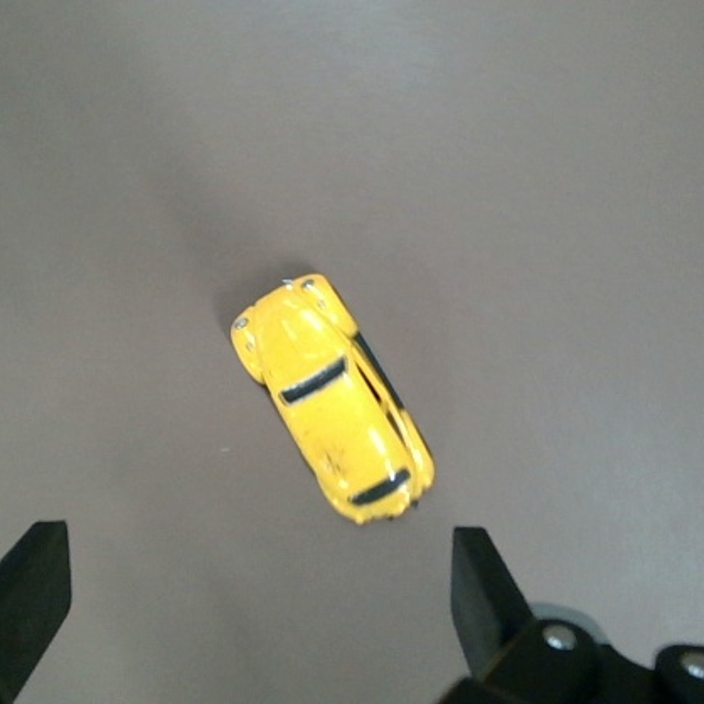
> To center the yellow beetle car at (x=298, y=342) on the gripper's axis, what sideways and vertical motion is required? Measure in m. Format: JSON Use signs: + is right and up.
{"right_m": 0.008, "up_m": 0.035}
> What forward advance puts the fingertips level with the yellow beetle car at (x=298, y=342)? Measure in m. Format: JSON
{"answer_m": 0.084}
